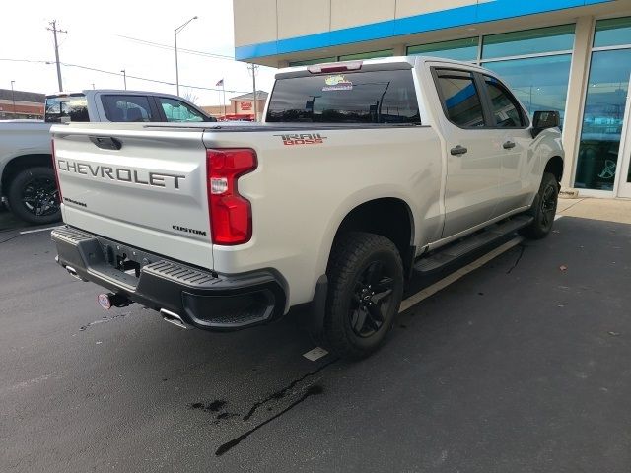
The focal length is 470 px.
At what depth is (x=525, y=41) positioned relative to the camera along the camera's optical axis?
10.1 m

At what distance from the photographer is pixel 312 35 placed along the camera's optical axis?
42.3ft

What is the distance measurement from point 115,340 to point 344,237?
1.98m

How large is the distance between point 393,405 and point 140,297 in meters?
1.57

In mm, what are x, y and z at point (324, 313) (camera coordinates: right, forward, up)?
(57, 2846, -472)

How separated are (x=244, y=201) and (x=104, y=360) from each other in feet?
6.19

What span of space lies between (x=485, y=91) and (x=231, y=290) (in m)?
3.43

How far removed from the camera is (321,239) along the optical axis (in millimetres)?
2682

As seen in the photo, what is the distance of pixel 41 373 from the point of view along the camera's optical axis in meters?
3.15

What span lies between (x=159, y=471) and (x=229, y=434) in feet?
1.29

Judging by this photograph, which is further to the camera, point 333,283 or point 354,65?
point 354,65

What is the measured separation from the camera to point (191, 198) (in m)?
2.32

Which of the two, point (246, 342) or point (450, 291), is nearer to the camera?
point (246, 342)

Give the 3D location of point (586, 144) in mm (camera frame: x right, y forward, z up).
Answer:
(5661, 9766, 1928)

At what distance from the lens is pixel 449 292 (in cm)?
450

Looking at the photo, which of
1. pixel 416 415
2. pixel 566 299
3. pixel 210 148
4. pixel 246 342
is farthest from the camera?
pixel 566 299

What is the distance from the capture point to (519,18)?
30.1ft

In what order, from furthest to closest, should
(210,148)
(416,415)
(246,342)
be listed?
(246,342) → (416,415) → (210,148)

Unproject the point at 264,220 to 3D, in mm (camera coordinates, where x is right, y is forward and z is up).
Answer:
(-254, 2338, 81)

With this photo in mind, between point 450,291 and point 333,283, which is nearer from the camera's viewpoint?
point 333,283

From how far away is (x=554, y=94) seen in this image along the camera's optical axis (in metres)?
9.93

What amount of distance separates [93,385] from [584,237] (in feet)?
20.7

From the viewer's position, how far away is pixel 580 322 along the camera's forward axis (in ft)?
12.5
